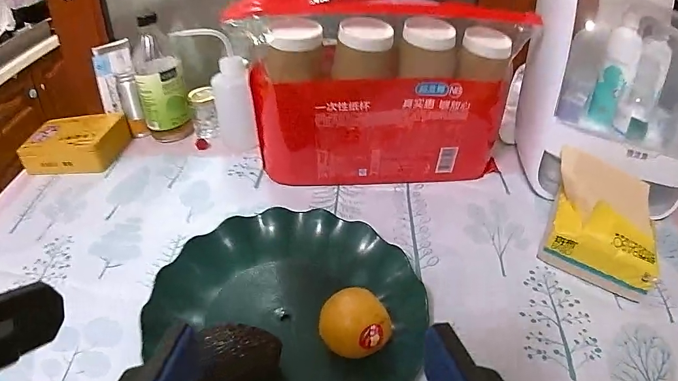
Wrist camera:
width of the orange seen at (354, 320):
5.1cm.
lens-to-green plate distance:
37.7cm.
